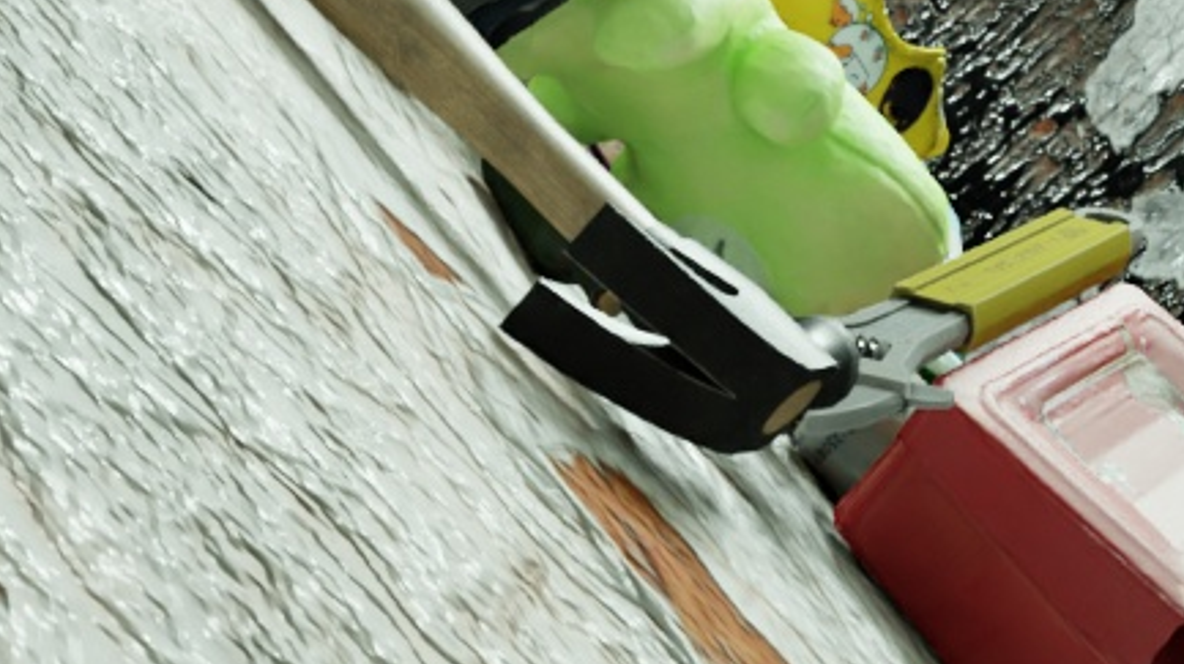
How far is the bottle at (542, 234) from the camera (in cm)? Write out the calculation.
Edge pixels: (481, 171), (619, 311)
True span ≈ 5.8 cm
Span in the image = √((619 - 481)² + (311 - 171)²) = 197 px
Focal length ≈ 2510 px
Depth = focal length × true span / span in the image = 2510 × 5.8 / 197 = 73.9 cm
